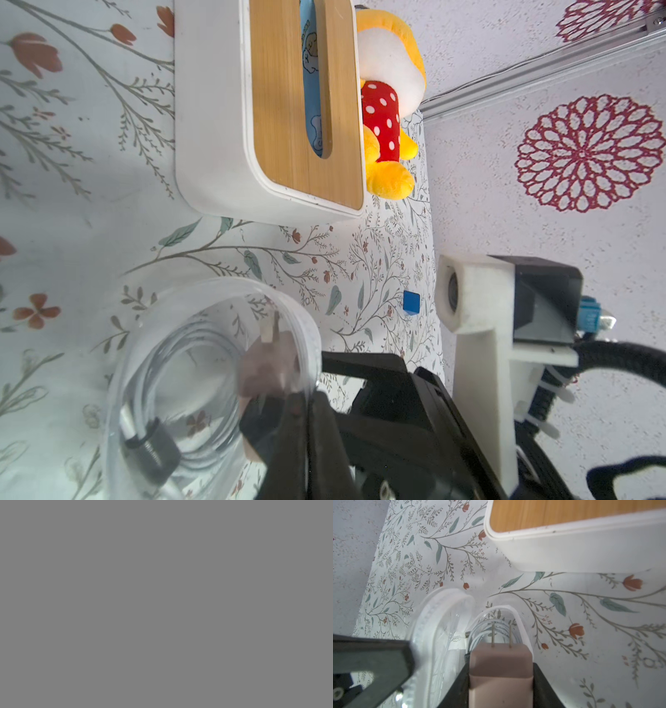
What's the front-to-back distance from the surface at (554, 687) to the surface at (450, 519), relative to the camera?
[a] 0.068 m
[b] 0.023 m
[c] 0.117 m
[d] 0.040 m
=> [c]
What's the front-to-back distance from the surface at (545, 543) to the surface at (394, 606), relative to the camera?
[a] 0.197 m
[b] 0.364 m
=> [a]
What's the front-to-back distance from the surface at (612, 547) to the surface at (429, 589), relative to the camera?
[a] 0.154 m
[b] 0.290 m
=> [a]
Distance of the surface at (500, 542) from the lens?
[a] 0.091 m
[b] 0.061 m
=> [a]
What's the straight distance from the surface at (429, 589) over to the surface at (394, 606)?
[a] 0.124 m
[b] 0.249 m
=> [a]
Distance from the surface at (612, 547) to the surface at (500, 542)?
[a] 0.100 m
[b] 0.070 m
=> [b]
